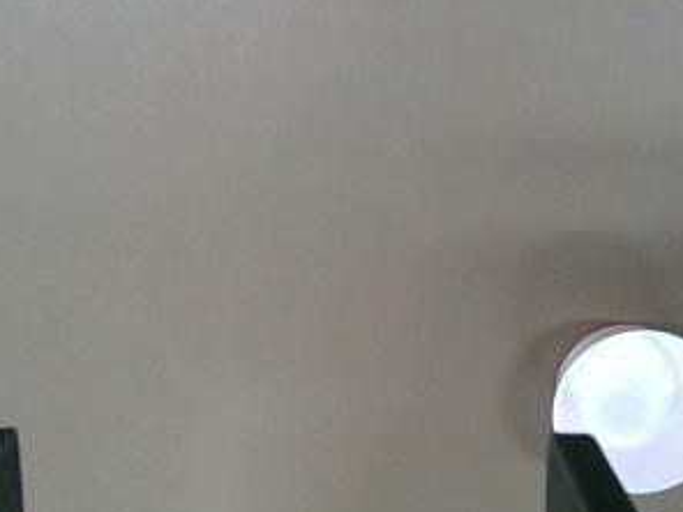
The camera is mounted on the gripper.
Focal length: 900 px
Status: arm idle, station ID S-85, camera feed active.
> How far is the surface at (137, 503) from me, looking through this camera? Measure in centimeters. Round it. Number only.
71
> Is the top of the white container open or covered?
Open
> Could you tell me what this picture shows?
A plain greyish-brown surface with a white, cup-like container near the lower right, and dark gripper fingers at the bottom edge.
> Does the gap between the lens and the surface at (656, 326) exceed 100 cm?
No.
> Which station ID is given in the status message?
S-85
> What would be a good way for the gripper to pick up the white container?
Pinch it gently by the rim.
